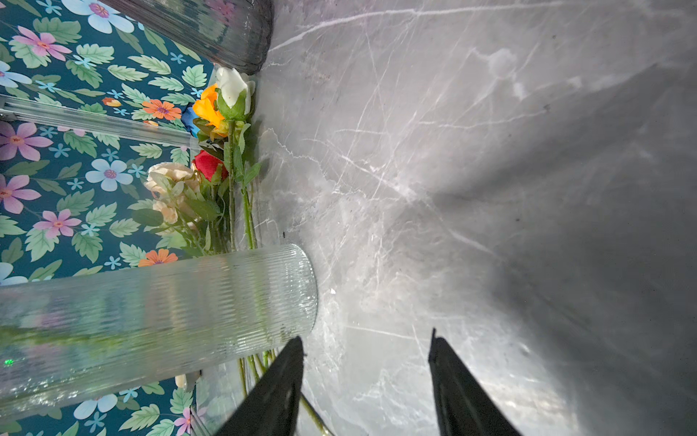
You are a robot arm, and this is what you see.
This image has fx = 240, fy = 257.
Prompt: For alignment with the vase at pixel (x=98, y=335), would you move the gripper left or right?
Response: I'm going with left.

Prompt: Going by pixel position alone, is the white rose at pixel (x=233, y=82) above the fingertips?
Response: Yes.

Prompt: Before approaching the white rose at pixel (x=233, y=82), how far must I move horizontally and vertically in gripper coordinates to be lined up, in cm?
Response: Move the gripper 16.6 centimetres left and 8.4 centimetres up.

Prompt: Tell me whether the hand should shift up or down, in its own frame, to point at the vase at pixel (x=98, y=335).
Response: To aim directly at the vase at pixel (x=98, y=335), the end effector must shift, in its own frame, down.

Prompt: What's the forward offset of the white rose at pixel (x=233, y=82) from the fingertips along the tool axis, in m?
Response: Close to 0.293 metres.

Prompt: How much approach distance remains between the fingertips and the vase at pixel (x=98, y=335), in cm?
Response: About 3.8 centimetres along the axis.

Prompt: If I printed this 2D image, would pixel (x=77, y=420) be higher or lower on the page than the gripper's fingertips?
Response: In the 2D image, pixel (x=77, y=420) appears lower than the gripper's fingertips.

